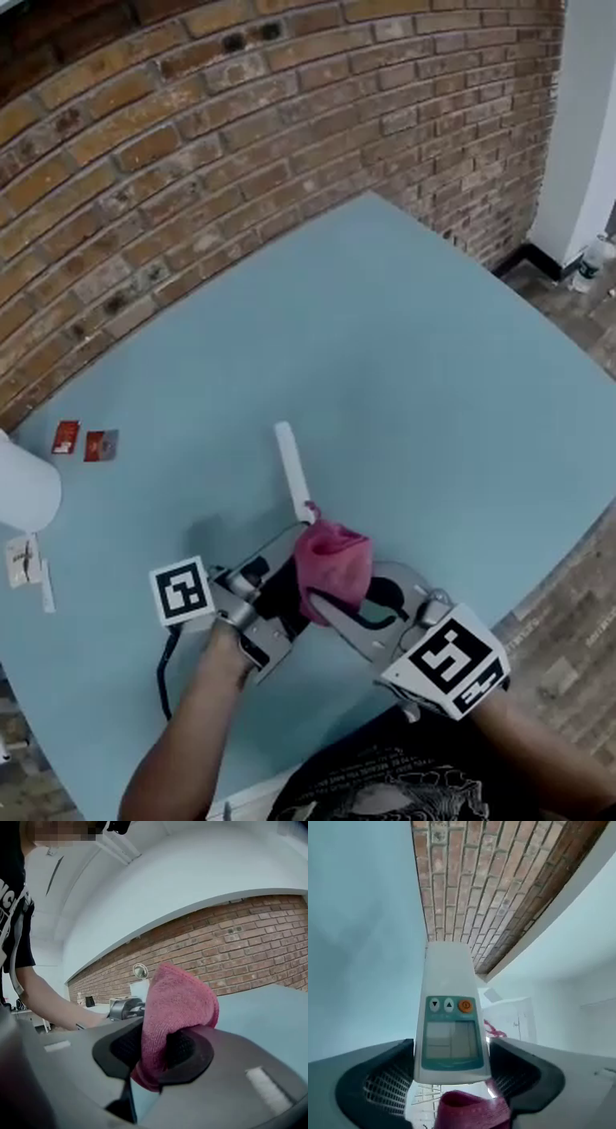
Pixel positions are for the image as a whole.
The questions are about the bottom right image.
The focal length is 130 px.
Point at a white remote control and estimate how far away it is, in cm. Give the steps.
Position in the image: (449, 1017)
Edge pixels: (419, 1012), (480, 1012)
Size in pixels = 480 - 419 = 61 px
Actual size ~ 4.6 cm
Depth = focal length * actual size / size in pixels = 130 * 4.6 / 61 = 9.8 cm
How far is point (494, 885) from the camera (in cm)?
50.7
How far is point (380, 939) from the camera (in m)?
0.217
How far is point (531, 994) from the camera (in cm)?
165.8
